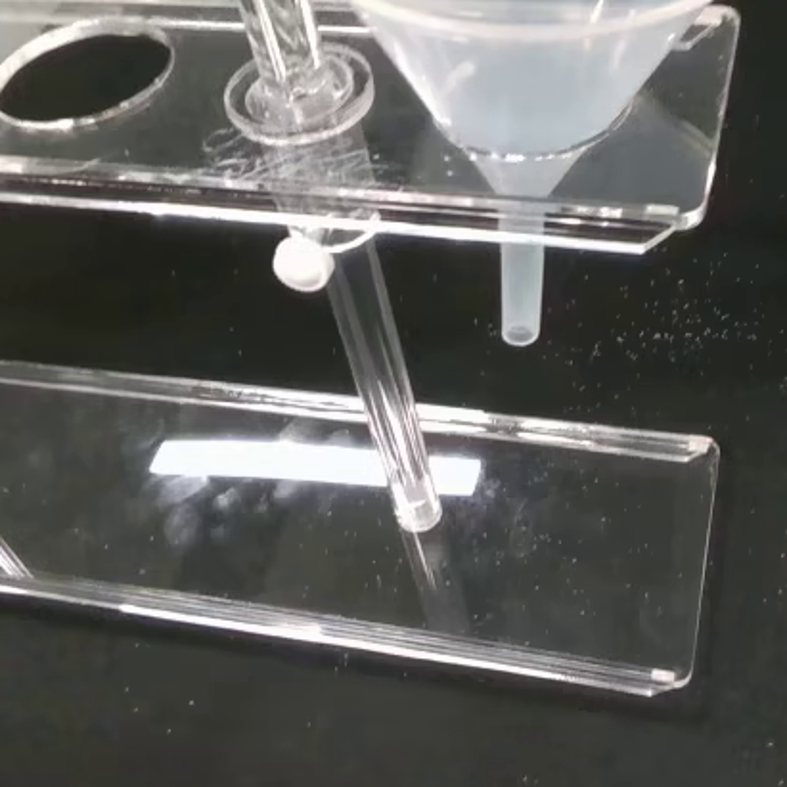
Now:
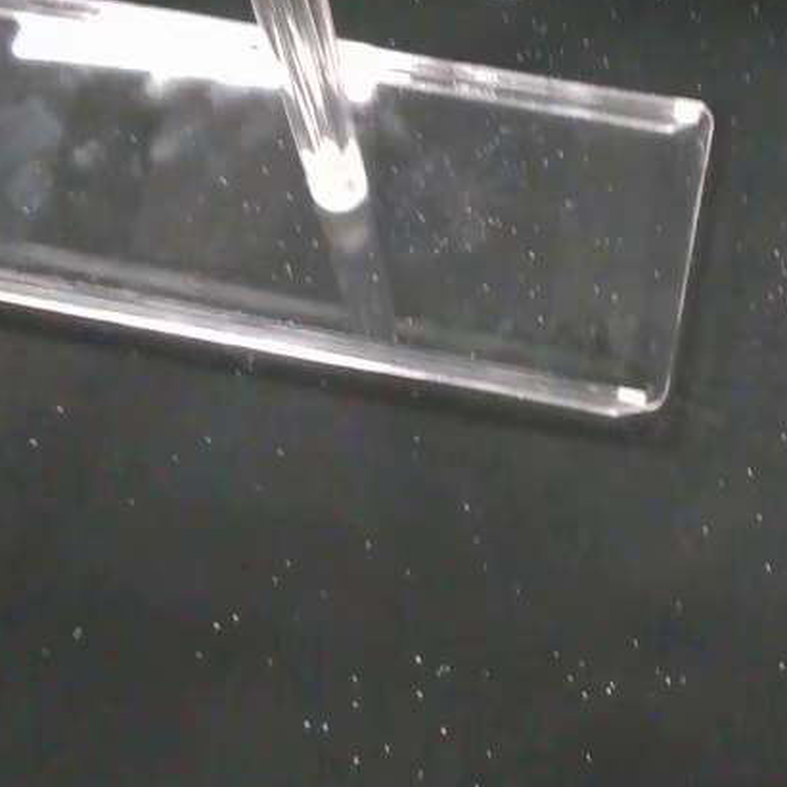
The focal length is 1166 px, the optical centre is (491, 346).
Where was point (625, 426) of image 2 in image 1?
[659, 703]
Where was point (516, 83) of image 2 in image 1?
[560, 429]
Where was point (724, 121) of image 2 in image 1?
[730, 451]
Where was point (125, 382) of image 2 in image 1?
[244, 677]
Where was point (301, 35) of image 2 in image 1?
[387, 390]
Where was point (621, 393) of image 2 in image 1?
[654, 674]
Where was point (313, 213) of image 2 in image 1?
[398, 535]
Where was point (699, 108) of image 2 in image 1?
[708, 441]
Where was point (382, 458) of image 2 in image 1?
[453, 736]
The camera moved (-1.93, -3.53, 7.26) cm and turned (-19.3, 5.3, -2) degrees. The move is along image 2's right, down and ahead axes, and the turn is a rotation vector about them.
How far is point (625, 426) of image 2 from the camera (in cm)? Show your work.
In image 1: (659, 703)
Lens distortion: small
Corrected for the turn = (659, 703) rotated by (19.3, -5.3, 2) degrees = (539, 302)
Shift in y = 302 - 426 = -124 px
Pixels from centre = 302 - 346 = -44 px
Depth = (focal length * move down - pixels from centre * move ahead) / shift = (1166 * (-3.53) - (-44) * 7.26) / (-124) = (-4115.98 - (-319.44)) / (-124) = -3796.54 / (-124) = 30.6 cm
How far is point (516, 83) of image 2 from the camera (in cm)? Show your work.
In image 1: (560, 429)
Lens distortion: small
Corrected for the turn = (560, 429) rotated by (19.3, -5.3, 2) degrees = (456, 29)
Shift in x = 456 - 516 = -60 px
Pixels from centre = 456 - 491 = -35 px
Depth = (focal length * move right - pixels from centre * move ahead) / shift = (1166 * (-1.93) - (-35) * 7.26) / (-60) = (-2250.38 - (-254.1)) / (-60) = -1996.28 / (-60) = 33.3 cm
